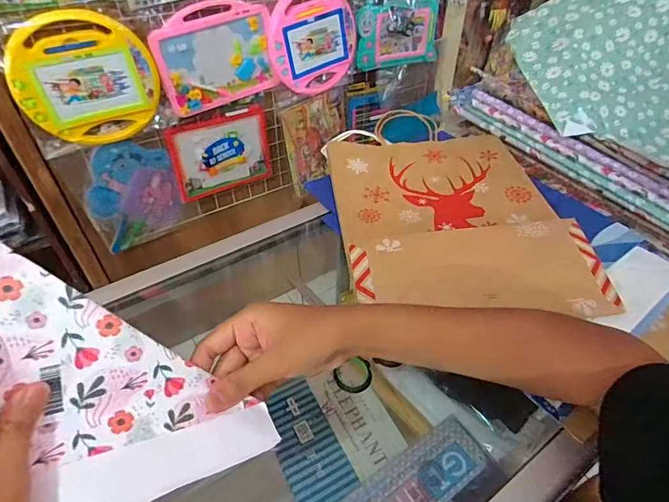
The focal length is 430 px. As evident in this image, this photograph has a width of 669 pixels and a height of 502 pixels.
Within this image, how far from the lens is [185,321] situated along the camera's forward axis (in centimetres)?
146.4

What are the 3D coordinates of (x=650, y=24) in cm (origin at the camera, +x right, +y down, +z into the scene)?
(40.3, -28.9, 52.4)

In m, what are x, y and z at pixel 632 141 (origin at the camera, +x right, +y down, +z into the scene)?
(0.371, -0.137, 0.513)

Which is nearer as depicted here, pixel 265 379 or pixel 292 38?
pixel 265 379

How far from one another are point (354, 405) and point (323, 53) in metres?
0.998

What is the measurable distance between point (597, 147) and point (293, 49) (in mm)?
892

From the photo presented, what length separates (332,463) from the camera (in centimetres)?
52.5

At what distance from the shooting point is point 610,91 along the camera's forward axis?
1.713ft

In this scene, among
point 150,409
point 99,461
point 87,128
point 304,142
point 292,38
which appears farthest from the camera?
point 304,142

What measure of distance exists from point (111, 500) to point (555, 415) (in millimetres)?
311

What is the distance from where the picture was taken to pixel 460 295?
0.408 metres

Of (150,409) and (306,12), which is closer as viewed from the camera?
(150,409)

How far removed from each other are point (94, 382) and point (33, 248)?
1.138m

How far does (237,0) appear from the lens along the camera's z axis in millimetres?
1045

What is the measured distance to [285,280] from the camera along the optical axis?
4.832 feet

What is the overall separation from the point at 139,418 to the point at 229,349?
69 mm

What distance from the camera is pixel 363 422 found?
0.559 metres

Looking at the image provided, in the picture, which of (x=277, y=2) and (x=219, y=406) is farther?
(x=277, y=2)

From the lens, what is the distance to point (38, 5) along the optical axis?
0.877 meters

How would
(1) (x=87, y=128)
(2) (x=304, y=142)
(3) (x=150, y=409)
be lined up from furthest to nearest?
(2) (x=304, y=142), (1) (x=87, y=128), (3) (x=150, y=409)

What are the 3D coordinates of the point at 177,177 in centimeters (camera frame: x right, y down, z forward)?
(-43.9, -20.6, 124.6)

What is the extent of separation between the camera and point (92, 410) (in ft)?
0.860

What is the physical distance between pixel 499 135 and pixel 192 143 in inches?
34.14
